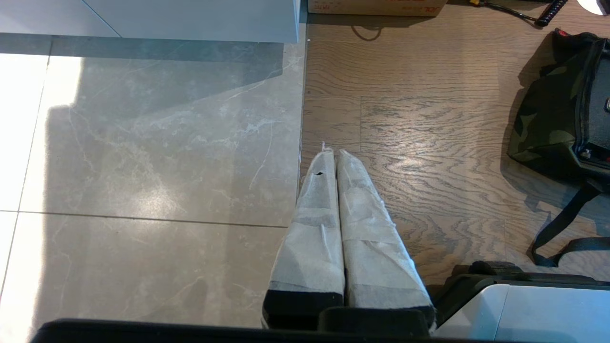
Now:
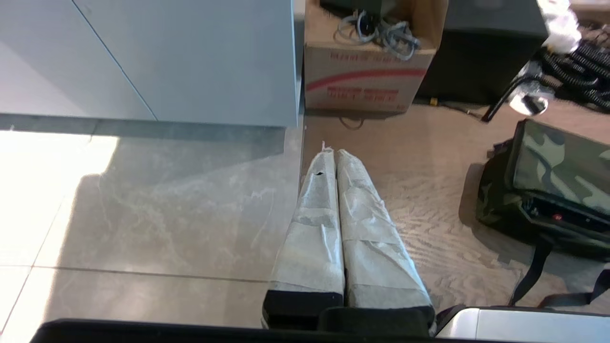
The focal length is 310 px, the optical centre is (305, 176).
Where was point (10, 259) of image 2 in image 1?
out of view
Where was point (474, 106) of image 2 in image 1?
[528, 6]
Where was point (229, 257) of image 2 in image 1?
[226, 200]
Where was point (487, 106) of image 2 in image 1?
[544, 6]
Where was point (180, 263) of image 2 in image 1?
[173, 207]
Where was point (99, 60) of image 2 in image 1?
out of view
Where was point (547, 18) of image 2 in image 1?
out of view
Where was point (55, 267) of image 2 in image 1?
[42, 213]
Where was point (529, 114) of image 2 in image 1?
[601, 15]
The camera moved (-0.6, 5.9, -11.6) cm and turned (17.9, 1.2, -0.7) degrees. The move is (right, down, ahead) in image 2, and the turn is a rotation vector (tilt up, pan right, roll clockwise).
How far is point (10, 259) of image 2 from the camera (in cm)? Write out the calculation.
Match in image 1: out of view, so can't triangulate
Depth by eye: about 75.2 cm
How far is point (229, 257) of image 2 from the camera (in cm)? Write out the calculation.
Match in image 1: (226, 200)
Lens distortion: small
Corrected for the turn = (226, 200) rotated by (-17.9, -1.2, 0.7) degrees = (212, 303)
Parallax in y = 303 - 257 = 46 px
Pixels from centre = 303 - 176 = 127 px
Depth = (focal length * move down - pixels from centre * move ahead) / parallax = (310 * 5.9 - 127 * (-11.6)) / 46 = (1829 - (-1473.2)) / 46 = 3302.2 / 46 = 71.8 cm
